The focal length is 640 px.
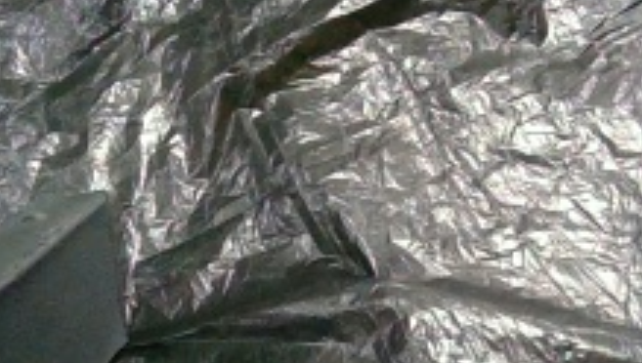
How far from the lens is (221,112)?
132 millimetres

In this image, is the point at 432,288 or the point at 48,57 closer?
the point at 432,288

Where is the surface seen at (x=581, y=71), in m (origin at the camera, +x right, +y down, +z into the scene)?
(0.056, -0.024, 0.133)

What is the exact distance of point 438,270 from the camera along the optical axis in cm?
11.9

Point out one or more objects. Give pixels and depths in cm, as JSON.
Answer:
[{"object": "wrinkled bag", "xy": [488, 48], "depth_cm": 13.5}]

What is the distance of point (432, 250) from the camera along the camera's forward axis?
12.0cm

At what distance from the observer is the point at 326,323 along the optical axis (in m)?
0.116

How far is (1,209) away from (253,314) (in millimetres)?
53

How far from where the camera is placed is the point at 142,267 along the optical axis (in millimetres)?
116

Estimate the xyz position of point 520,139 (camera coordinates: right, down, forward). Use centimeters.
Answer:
(4.0, -0.8, 12.4)

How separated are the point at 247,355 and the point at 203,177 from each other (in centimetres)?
3.5

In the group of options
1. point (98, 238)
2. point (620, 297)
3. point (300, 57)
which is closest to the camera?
point (98, 238)

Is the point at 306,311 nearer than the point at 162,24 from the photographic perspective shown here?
Yes

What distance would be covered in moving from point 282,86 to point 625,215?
2.87 inches

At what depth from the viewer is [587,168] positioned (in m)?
0.121

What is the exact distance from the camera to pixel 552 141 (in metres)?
0.123

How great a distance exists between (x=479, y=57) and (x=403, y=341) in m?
0.063

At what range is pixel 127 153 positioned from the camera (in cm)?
13.0
